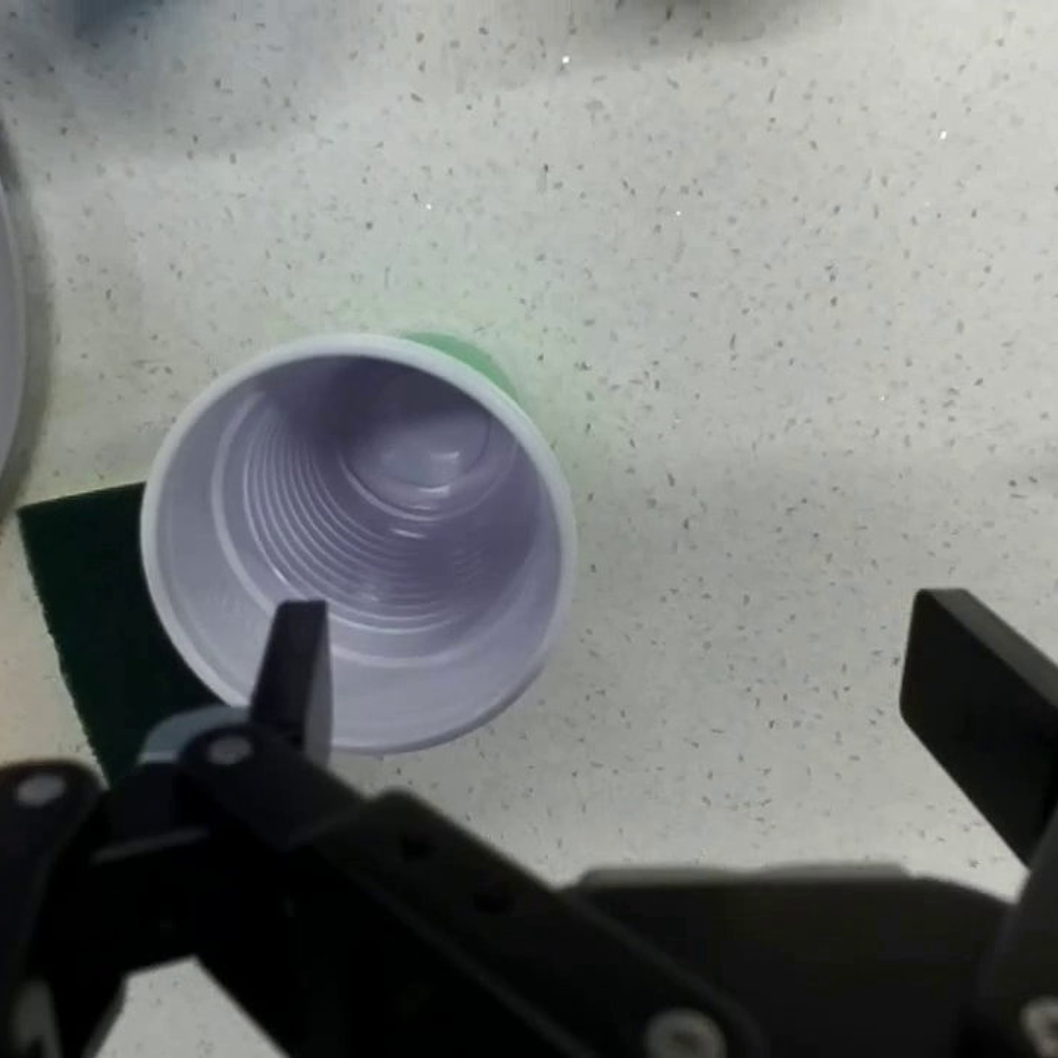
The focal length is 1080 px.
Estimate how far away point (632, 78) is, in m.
0.309
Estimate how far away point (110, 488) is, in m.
0.367
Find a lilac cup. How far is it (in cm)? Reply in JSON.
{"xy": [422, 581], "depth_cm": 27.9}
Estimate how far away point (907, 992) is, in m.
0.083
